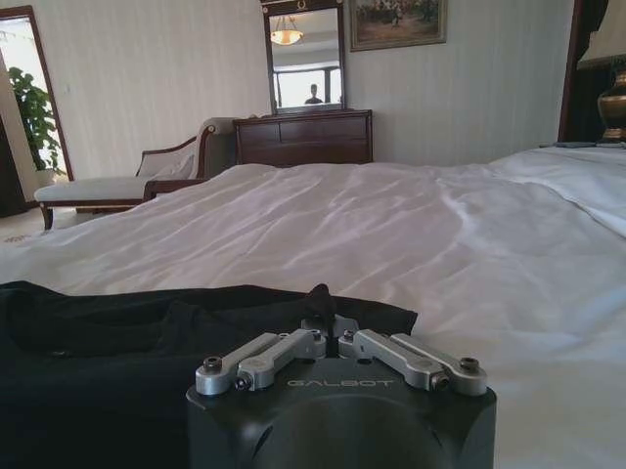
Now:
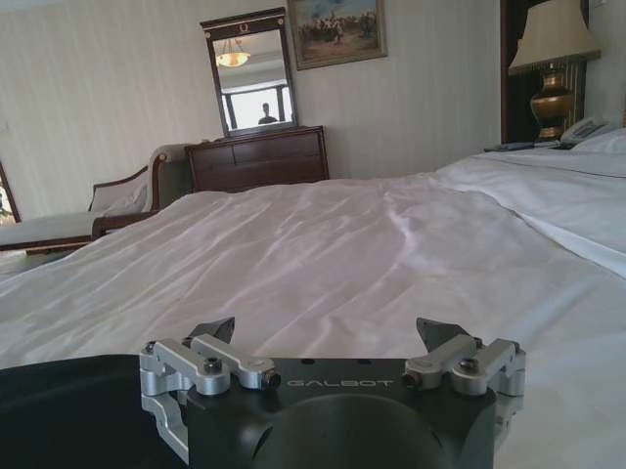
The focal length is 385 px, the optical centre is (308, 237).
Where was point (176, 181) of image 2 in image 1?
[222, 153]
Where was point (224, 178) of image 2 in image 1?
[268, 154]
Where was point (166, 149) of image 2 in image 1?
[215, 121]
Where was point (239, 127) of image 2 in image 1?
[285, 106]
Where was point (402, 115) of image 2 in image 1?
[454, 105]
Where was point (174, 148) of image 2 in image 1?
[223, 120]
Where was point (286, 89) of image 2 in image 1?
[335, 71]
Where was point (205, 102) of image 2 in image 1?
[256, 77]
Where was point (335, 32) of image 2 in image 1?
[394, 14]
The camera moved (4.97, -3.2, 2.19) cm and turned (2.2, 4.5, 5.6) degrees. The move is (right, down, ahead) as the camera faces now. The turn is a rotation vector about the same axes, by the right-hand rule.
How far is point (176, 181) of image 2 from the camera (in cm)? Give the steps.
In image 1: (222, 153)
Lens distortion: small
With the camera's turn undone = (222, 153) rotated by (-2.2, -4.5, -5.6) degrees = (183, 177)
Disparity in x = 183 - 176 = 7 px, too small to triangulate
Estimated depth: about 326.9 cm
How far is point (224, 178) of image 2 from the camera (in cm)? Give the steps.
In image 1: (268, 154)
Lens distortion: small
With the camera's turn undone = (268, 154) rotated by (-2.2, -4.5, -5.6) degrees = (230, 174)
Disparity in x = 230 - 224 = 6 px, too small to triangulate
Estimated depth: about 321.6 cm
